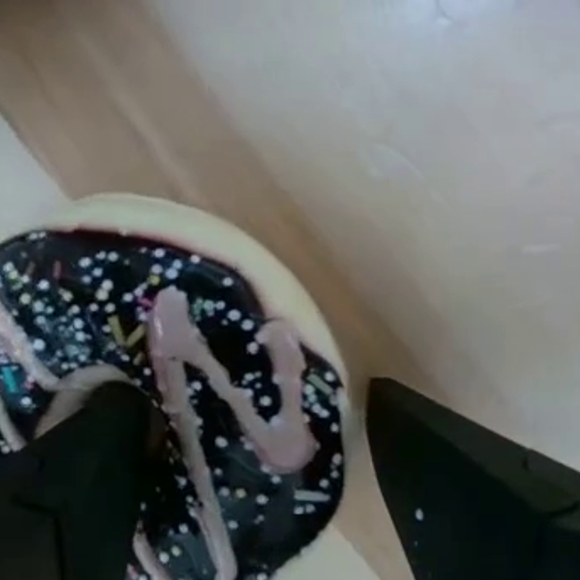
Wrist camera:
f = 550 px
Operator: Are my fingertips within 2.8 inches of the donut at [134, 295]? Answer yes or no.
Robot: Yes.
